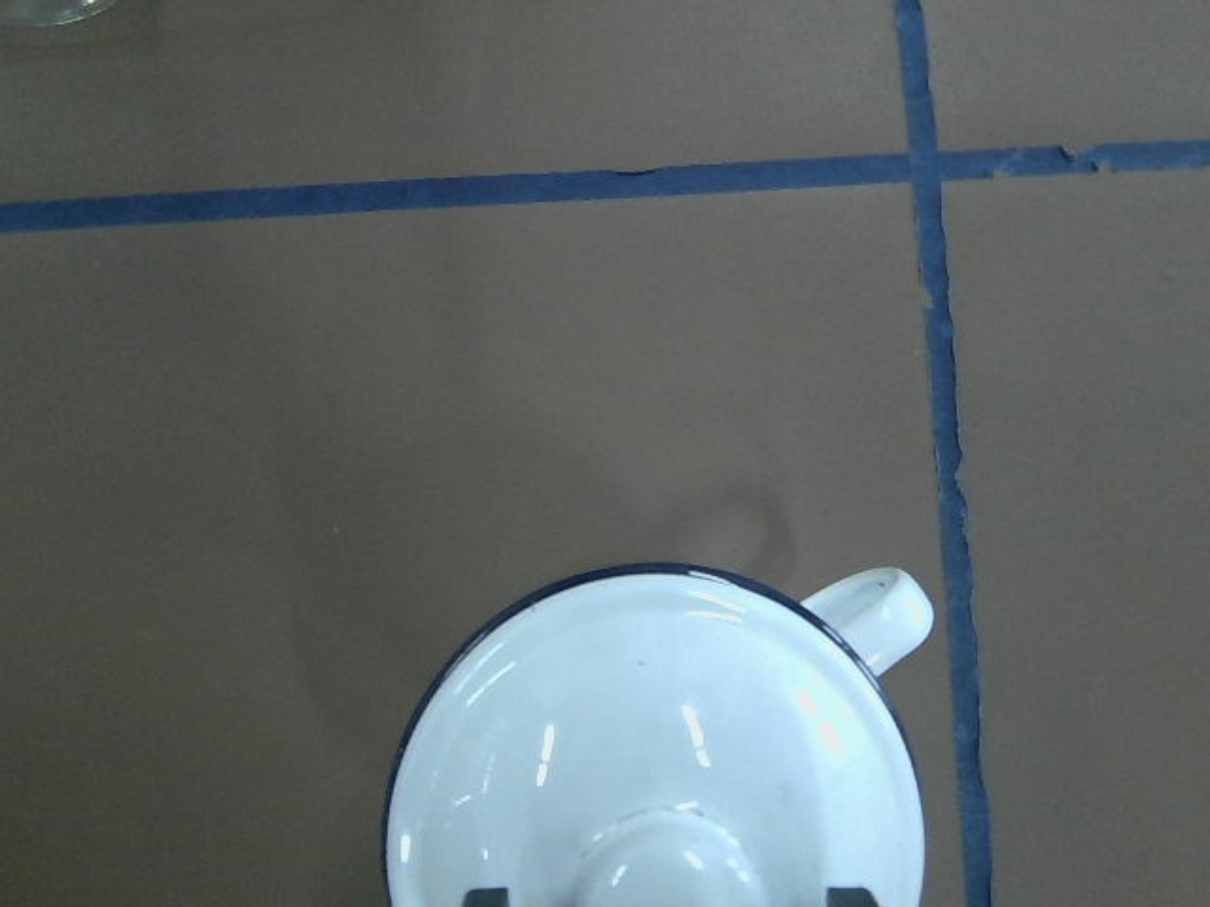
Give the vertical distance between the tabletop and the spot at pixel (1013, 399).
Its height is 0.0 in.
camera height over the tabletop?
It's 11.2 in up.
